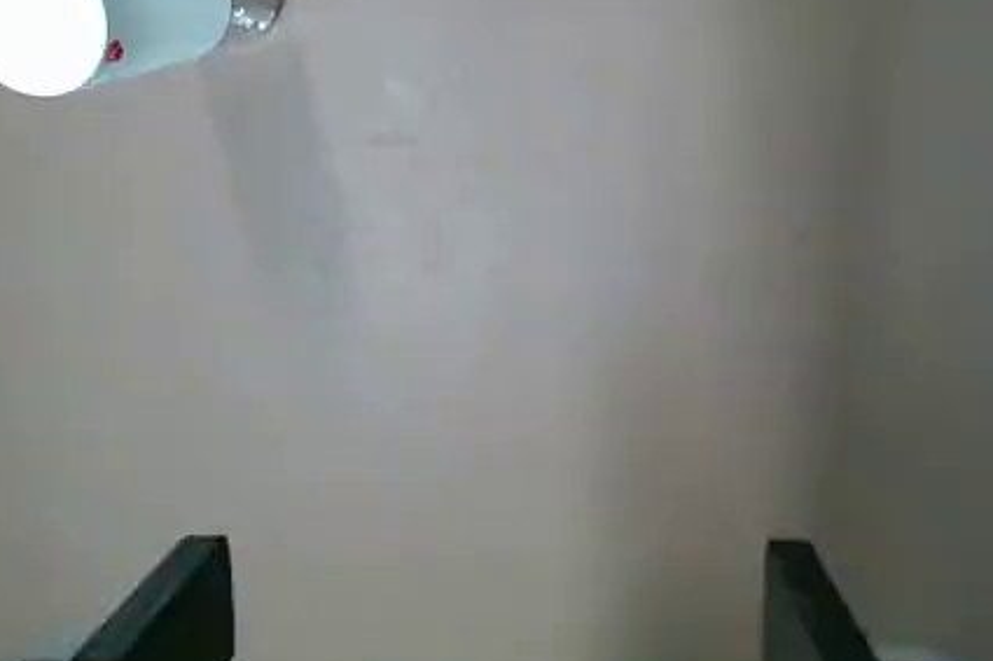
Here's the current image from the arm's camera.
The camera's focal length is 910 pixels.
Laterally, the pot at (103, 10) lies away from the gripper tips by 15.9cm left.
The TCP, moving up or down in the tool frame to center on the pot, needs to go 11.8cm up.
The approach depth from the fingertips to the pot is about 18.7cm.
